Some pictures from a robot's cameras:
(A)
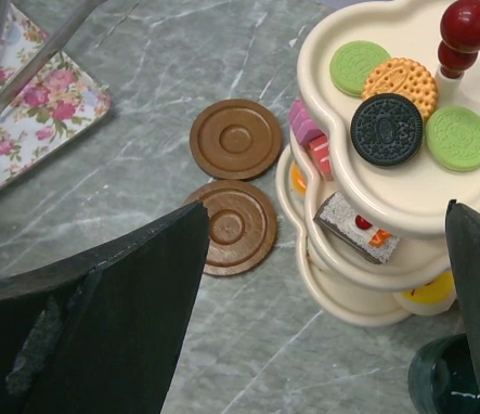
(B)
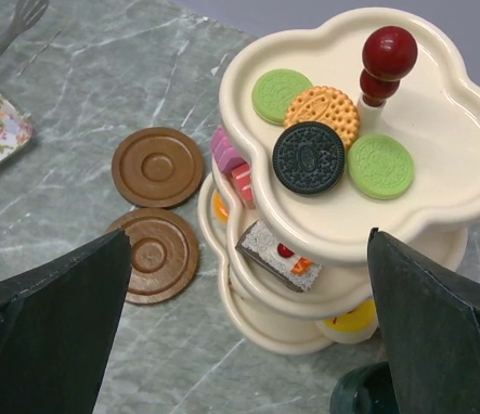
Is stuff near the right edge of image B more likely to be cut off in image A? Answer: yes
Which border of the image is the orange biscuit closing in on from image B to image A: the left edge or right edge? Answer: right edge
